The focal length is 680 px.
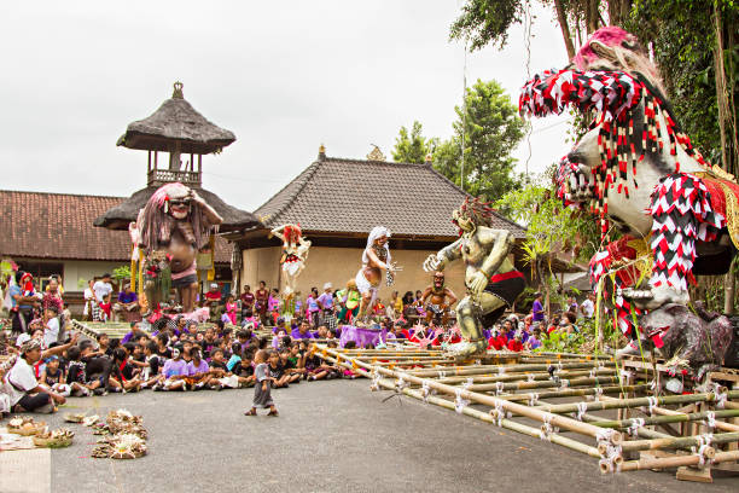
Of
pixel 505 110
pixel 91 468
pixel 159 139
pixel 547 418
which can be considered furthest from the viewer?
pixel 505 110

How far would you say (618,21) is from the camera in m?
9.34

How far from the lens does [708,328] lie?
14.9 feet

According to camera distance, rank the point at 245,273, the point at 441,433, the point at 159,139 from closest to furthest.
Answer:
the point at 441,433, the point at 159,139, the point at 245,273

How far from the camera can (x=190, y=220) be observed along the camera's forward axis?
1210 centimetres

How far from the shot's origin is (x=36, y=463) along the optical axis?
5.35 m

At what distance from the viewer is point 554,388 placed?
5.48 metres

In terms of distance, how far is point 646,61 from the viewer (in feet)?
15.4

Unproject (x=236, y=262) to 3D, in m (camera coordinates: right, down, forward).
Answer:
(-4.31, 0.53, 21.86)

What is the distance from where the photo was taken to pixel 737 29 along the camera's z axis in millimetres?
6648

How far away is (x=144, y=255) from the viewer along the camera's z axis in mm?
12352

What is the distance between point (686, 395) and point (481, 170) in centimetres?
2800

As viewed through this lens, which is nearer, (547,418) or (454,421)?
(547,418)

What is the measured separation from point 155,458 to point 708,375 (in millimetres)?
4237

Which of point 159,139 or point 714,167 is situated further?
point 159,139

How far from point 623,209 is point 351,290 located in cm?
797

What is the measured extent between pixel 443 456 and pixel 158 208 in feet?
25.9

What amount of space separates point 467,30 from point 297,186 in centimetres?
860

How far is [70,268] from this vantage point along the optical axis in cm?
2289

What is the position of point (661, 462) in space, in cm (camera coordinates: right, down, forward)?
(131, 97, 305)

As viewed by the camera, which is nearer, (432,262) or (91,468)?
(91,468)

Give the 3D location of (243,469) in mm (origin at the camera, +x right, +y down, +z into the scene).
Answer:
(-988, 1745, 5301)

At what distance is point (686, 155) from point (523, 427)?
223 cm
